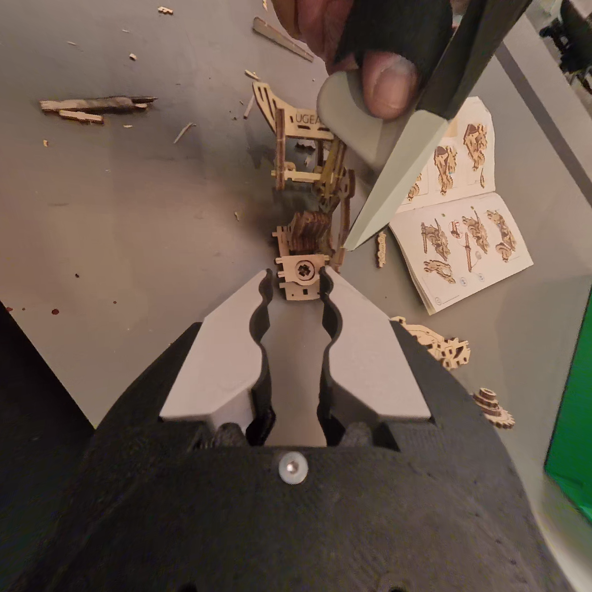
- depth to the surface at (410, 195): 8.4 in
- farther from viewpoint the surface at (443, 106) vs the surface at (209, 45): the surface at (209, 45)
- the surface at (274, 104) z-depth: 4.9 in
- the surface at (484, 56) camera range: 3.4 in
- viewer distance to the surface at (232, 13): 7.6 in
- the surface at (589, 314) observed depth: 10.8 in
- straight-line distance the surface at (232, 13) to the surface at (209, 45): 1.7 in
- est. distance the surface at (589, 314) to the surface at (484, 56): 13.2 in
